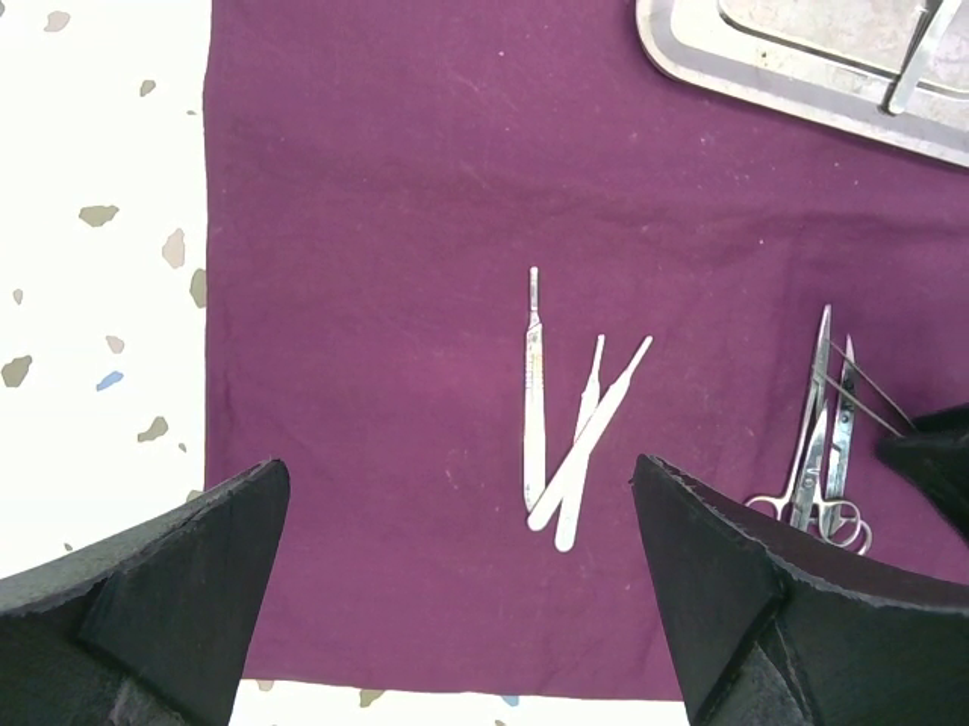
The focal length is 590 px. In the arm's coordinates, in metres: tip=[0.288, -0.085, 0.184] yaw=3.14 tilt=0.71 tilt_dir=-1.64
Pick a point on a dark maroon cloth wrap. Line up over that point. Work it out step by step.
Dark maroon cloth wrap: at (412, 152)
Going straight down, the gripper lands at: (457, 369)
Offset right in the picture ≈ -0.022 m
Offset up in the picture ≈ 0.111 m
Picture right, in the arm's axes = (cos(yaw), sin(yaw)) = (cos(3.14), sin(3.14)) = (-1.000, 0.002)
Picture up, in the arm's axes = (-sin(yaw), cos(yaw)) = (-0.002, -1.000)
Move = offset right · picture right + offset up · picture up = -0.022 · (-1.000, 0.002) + 0.111 · (-0.002, -1.000) = (0.022, -0.111) m
New position = tip + move = (0.288, -0.085) + (0.022, -0.111) = (0.310, -0.196) m
Distance to move = √(0.022² + (-0.111)²) = 0.113 m
Already lined up (within 0.02 m)? 0.113 ≥ 0.02, so no
